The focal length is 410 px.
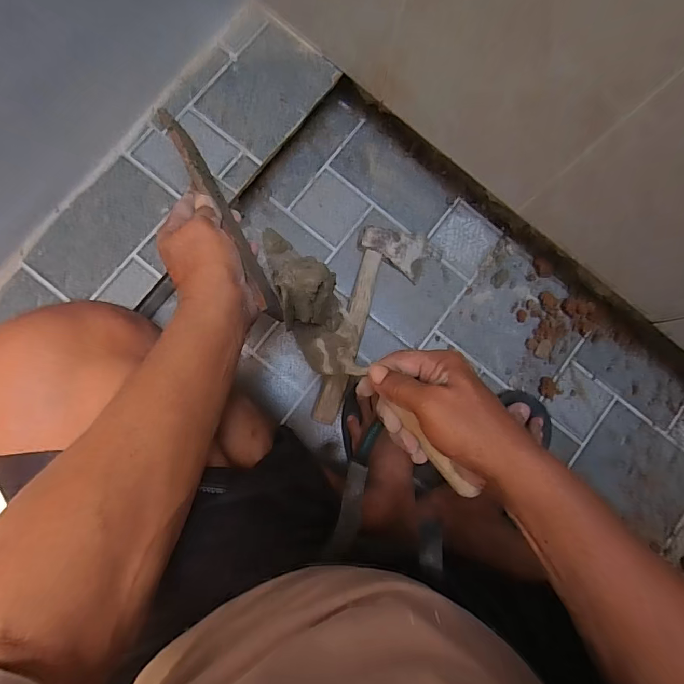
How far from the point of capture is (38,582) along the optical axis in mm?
212

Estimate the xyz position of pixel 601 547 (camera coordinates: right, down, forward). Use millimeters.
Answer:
(166, 131, 266)

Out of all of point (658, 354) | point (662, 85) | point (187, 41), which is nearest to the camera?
point (662, 85)

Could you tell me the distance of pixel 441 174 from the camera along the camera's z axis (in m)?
0.678

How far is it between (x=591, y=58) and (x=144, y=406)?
462 mm

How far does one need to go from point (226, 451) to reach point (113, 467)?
120 millimetres

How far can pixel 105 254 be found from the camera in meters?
0.564

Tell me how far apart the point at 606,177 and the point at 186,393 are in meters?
0.496

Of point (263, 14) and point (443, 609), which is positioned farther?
point (263, 14)

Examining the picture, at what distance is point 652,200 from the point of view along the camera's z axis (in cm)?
46.0

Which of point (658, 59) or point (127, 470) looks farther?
point (658, 59)

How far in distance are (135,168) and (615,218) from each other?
2.069 feet

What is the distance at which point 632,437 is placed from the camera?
0.669 m

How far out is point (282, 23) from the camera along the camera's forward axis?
61.6 cm

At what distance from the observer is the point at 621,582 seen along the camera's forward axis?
259 mm

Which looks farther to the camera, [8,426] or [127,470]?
[8,426]

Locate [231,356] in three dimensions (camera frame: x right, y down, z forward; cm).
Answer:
(-8.9, 1.2, 33.4)

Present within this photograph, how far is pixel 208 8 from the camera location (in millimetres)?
564

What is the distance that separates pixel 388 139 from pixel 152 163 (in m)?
0.362

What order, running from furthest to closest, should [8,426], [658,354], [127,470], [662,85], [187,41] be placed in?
[658,354] > [187,41] > [662,85] > [8,426] > [127,470]

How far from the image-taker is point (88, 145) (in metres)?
0.543

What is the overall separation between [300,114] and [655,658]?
26.54 inches

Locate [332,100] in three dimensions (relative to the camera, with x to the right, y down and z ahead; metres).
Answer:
(-0.015, -0.393, 0.676)
